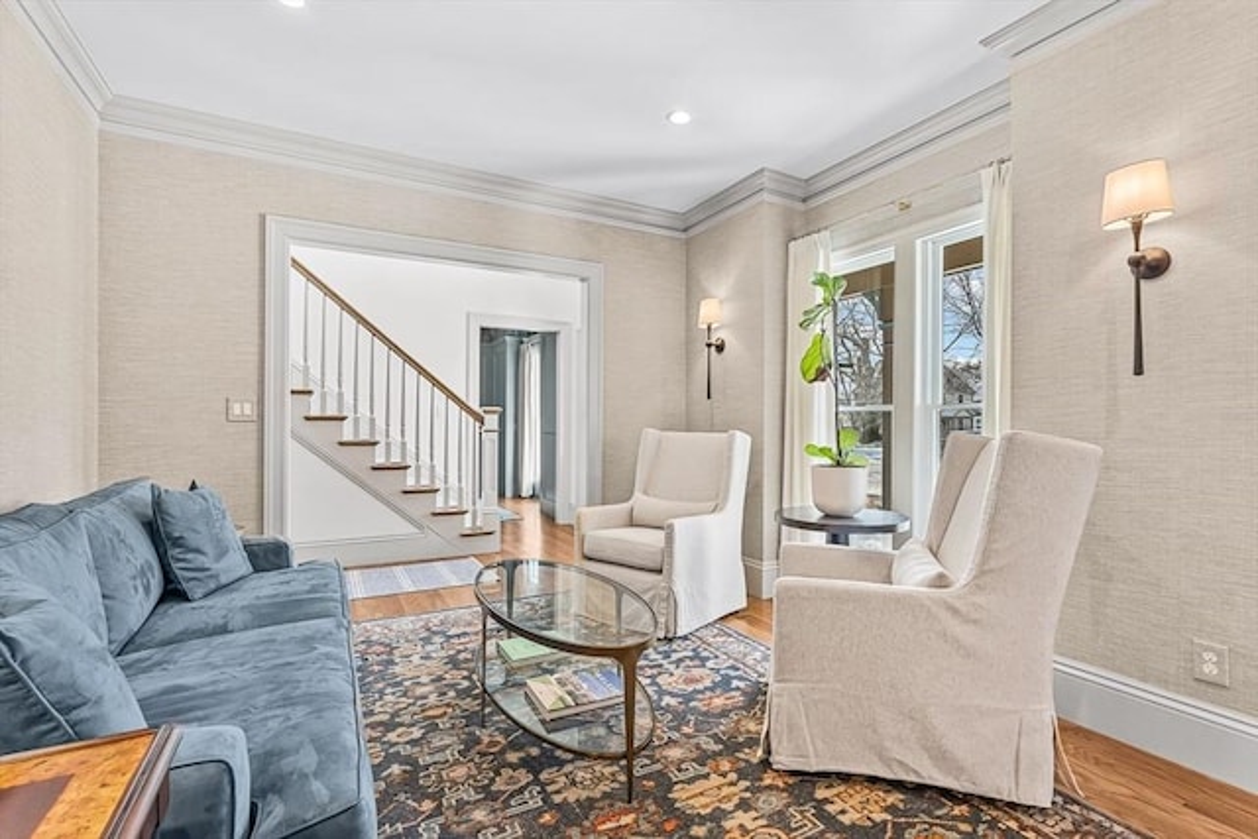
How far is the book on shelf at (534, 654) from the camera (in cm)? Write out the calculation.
Endpoints: (502, 661), (558, 650)
Real size ≈ 21.7 cm
Size in the image = √((558 − 502)² + (661 − 650)²) = 57 px
Focal length ≈ 610 px
Depth = focal length × real size ÷ size in the image = 610 × 21.7 ÷ 57 = 232.2 cm
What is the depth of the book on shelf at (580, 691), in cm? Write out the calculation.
Endpoints: (528, 699), (622, 675)
Real size ≈ 32.8 cm
Size in the image = √((622 − 528)² + (699 − 675)²) = 97 px
Depth = focal length × real size ÷ size in the image = 610 × 32.8 ÷ 97 = 206.3 cm
